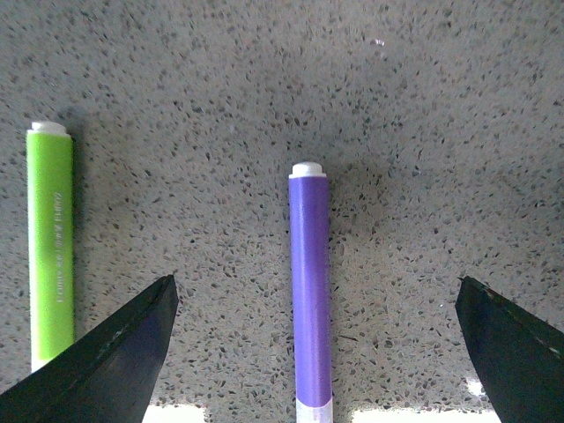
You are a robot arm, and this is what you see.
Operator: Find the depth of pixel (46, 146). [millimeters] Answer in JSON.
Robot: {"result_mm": 139}
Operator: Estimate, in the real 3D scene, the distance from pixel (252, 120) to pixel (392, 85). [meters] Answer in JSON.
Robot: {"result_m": 0.060}
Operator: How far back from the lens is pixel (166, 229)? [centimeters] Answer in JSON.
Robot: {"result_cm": 15.0}
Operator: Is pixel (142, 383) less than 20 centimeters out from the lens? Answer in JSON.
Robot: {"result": true}
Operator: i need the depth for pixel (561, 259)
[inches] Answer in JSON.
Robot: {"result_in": 5.7}
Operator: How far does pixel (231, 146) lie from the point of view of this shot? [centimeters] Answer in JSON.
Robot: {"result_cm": 14.7}
